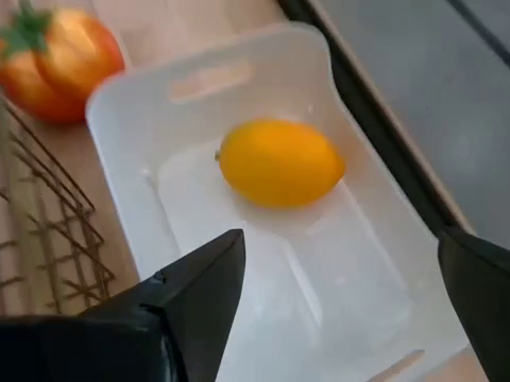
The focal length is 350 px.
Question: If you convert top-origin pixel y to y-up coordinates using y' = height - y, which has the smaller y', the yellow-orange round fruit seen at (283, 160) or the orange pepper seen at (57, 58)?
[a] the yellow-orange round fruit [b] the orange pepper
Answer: [a] the yellow-orange round fruit

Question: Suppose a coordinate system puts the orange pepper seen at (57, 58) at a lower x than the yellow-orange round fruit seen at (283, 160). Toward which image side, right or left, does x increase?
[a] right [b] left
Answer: [a] right

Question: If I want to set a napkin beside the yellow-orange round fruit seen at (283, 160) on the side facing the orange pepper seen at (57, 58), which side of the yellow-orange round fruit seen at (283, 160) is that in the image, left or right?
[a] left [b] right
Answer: [a] left

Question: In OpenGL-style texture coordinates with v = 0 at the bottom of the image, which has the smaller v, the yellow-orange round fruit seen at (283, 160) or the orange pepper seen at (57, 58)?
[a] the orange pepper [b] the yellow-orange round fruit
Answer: [b] the yellow-orange round fruit

